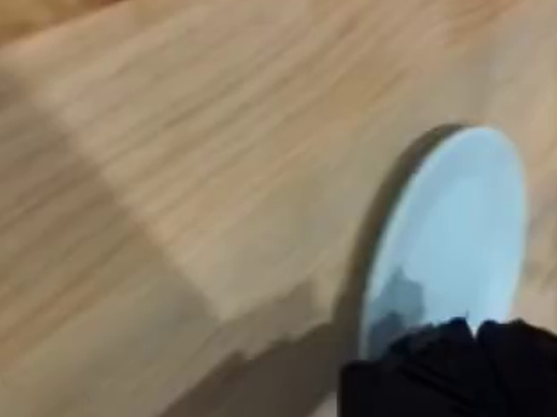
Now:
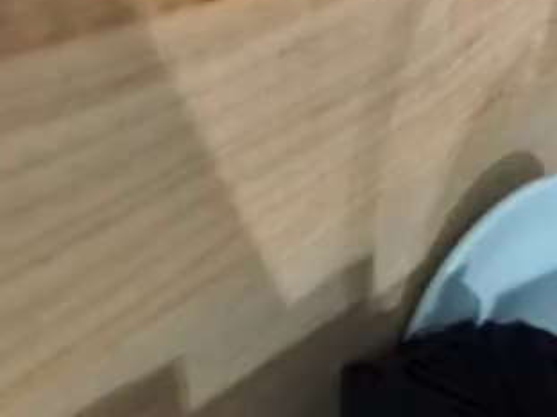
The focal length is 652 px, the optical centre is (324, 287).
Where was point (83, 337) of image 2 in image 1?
out of view
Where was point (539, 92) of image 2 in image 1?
[453, 63]
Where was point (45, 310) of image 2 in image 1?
out of view
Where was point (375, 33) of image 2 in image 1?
[228, 36]
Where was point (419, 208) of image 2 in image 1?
[334, 195]
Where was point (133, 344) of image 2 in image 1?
[25, 363]
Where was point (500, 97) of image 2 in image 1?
[403, 75]
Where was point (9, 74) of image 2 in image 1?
out of view
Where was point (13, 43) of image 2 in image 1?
out of view
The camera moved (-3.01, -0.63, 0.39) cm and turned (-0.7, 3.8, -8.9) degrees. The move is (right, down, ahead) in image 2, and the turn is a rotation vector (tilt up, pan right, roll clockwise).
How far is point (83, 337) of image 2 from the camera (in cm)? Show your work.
Same point in image 1: out of view, so can't triangulate
Depth ≈ 9.9 cm
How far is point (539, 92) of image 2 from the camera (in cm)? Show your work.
Same point in image 1: (453, 63)
Lens distortion: small
Corrected for the turn = (453, 63) rotated by (0.7, -3.8, 8.9) degrees = (442, 76)
Shift in x = 442 − 539 = -97 px
Pixels from centre = 442 − 324 = 118 px
Depth = (focal length × move right − pixels from centre × move ahead) ÷ shift = (652 × (-3.01) − 118 × 0.39) ÷ (-97) = (-1962.52 − 46.02) ÷ (-97) = -2008.54 ÷ (-97) = 20.7 cm
